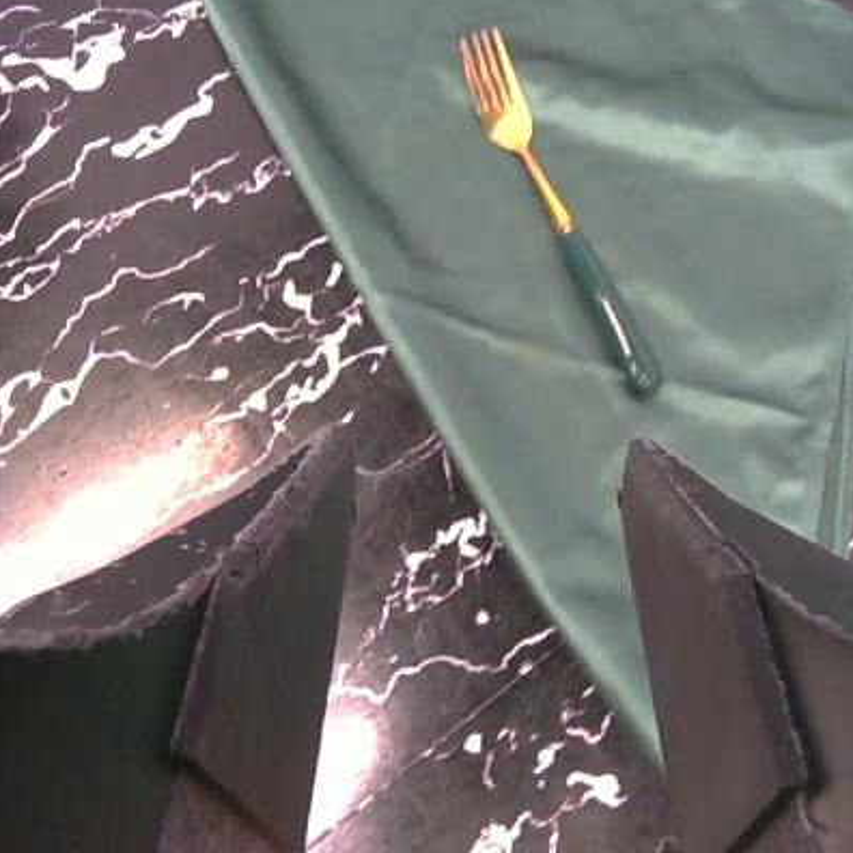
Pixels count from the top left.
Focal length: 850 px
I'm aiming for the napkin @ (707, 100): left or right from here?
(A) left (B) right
B

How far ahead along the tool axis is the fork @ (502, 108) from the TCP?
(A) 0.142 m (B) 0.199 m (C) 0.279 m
C

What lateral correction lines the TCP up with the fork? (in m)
Right: 0.010 m.

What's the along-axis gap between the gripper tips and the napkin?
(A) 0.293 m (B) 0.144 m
A

